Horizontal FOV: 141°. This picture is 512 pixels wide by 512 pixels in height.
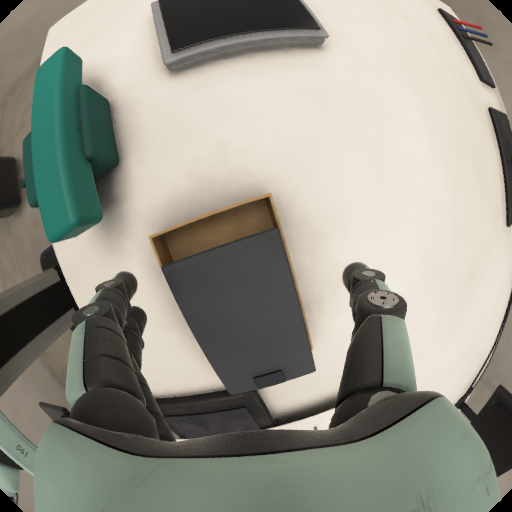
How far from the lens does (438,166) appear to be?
0.21 m

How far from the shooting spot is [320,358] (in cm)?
26.9

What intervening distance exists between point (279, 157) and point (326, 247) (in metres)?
0.11

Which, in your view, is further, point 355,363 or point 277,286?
point 277,286

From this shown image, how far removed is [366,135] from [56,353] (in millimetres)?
2268

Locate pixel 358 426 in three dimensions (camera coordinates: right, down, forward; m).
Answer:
(0.020, 0.034, 0.028)

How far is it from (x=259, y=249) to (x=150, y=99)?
214 mm

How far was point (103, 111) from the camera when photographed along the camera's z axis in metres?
0.15

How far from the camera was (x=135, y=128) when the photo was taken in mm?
178

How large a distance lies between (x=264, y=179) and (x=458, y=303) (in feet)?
1.52

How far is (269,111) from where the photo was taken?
0.19 m

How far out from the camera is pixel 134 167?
189 mm

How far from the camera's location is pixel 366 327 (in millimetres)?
75

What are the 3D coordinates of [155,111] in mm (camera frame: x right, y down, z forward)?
(-113, -162, 175)

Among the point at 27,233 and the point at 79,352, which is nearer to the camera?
the point at 79,352

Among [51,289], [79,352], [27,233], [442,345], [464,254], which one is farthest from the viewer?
[27,233]

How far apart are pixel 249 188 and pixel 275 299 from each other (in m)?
0.11

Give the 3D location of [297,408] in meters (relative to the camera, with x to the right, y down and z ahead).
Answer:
(0.074, 0.273, 0.298)

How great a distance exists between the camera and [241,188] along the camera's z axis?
206 millimetres

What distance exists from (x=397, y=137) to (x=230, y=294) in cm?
28.6

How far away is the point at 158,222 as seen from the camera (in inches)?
8.15

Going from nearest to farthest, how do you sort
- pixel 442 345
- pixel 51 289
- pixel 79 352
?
pixel 79 352
pixel 442 345
pixel 51 289

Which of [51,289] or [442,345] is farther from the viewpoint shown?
[51,289]
